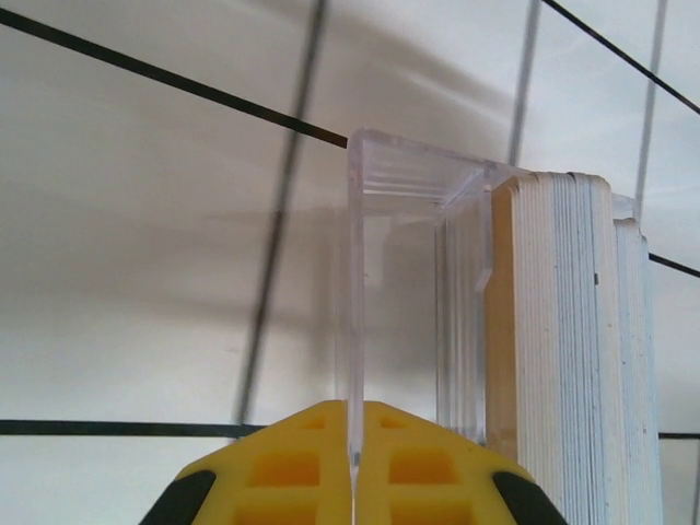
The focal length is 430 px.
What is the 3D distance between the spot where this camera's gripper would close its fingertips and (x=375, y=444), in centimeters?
2.3

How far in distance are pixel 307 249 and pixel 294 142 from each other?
3.6cm

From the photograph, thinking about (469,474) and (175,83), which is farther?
(175,83)

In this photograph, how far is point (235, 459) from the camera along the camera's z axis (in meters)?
0.066

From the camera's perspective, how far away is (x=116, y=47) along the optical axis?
4.65 inches

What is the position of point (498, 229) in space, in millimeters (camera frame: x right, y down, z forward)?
(39, -9, 112)

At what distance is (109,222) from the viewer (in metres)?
0.118

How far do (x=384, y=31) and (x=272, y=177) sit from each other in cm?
7.2

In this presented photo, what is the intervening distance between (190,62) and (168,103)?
0.57 inches

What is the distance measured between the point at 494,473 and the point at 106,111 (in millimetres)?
126

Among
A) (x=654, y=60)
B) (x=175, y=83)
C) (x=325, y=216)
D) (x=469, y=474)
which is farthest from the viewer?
(x=654, y=60)

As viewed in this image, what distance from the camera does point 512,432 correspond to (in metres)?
0.101

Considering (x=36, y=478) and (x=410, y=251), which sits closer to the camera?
(x=36, y=478)

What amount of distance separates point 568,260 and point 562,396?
0.033 metres

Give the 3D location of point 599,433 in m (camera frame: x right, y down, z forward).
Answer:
(0.061, 0.041, 0.104)

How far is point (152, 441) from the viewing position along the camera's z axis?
0.404 ft

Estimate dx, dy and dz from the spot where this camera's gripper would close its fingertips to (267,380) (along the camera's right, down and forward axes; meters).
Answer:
(-0.027, 0.003, 0.046)

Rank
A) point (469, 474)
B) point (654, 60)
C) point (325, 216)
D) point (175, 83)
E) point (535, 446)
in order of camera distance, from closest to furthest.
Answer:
1. point (469, 474)
2. point (535, 446)
3. point (175, 83)
4. point (325, 216)
5. point (654, 60)

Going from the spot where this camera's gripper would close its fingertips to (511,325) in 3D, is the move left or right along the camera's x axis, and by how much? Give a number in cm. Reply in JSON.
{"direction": "right", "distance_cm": 3.8}

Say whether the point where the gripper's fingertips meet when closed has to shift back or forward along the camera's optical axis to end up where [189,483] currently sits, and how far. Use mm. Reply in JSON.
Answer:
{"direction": "back", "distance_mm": 34}

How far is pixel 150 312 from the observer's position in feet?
0.403

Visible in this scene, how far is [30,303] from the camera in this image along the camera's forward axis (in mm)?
109

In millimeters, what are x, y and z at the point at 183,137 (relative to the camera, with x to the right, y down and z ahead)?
(-48, -38, 127)

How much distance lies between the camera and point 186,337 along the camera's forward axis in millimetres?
128

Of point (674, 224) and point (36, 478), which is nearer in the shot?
point (36, 478)

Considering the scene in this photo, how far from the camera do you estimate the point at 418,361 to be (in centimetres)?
16.7
